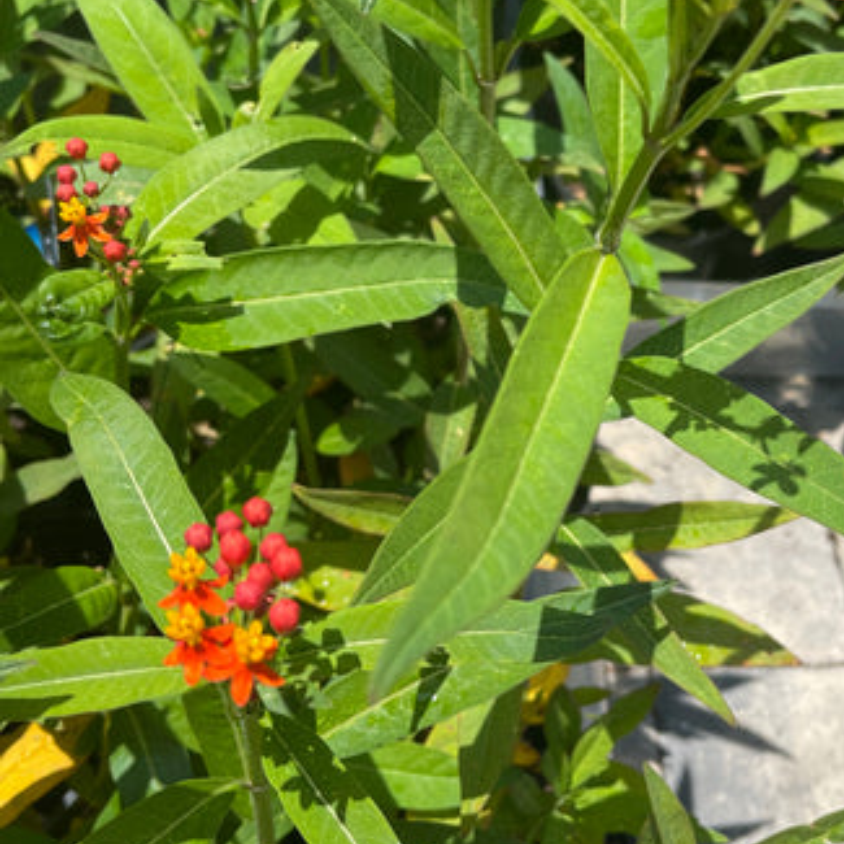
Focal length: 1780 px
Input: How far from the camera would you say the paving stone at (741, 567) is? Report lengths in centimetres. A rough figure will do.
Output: Roughly 113 cm
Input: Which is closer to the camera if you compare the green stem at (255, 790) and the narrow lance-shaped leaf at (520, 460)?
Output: The narrow lance-shaped leaf
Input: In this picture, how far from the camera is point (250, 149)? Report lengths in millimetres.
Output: Roughly 671 mm
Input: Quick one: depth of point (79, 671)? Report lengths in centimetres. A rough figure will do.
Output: Roughly 60 cm
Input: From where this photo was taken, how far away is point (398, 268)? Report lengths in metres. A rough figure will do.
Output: Roughly 0.64 m
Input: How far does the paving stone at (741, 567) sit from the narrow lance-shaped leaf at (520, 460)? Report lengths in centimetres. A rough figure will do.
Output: Roughly 64 cm
